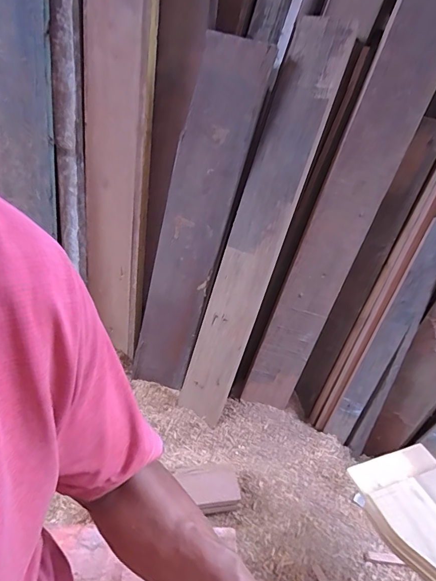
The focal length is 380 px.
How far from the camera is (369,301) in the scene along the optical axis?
0.786 meters

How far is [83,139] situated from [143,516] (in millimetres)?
714

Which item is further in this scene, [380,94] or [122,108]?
[122,108]

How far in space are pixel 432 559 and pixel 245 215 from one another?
603mm

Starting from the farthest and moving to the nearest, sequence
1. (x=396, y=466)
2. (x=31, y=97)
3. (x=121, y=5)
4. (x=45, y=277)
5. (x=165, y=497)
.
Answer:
1. (x=31, y=97)
2. (x=121, y=5)
3. (x=396, y=466)
4. (x=165, y=497)
5. (x=45, y=277)

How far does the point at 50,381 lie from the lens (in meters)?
0.227

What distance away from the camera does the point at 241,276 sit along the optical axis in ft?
2.535

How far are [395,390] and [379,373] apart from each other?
68 millimetres

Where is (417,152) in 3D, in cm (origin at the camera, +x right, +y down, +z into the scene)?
(34.7, -24.0, 68.1)

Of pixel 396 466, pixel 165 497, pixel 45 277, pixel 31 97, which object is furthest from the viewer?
pixel 31 97

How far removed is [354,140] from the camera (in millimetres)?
657

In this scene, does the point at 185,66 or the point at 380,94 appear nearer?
the point at 380,94

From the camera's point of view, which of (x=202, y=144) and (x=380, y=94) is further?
(x=202, y=144)

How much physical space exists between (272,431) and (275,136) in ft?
1.983

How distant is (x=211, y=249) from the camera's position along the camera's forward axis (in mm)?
792

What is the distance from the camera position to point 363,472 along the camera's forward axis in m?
0.597

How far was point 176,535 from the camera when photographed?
337 millimetres

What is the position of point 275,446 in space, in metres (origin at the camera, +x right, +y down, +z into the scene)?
(0.125, 0.337, 0.819)

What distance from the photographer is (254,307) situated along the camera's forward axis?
0.774 m

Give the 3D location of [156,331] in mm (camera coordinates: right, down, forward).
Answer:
(-150, 100, 919)

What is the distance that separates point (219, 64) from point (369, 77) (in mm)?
247

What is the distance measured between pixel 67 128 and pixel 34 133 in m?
0.076

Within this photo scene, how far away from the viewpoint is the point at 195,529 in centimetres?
34.1
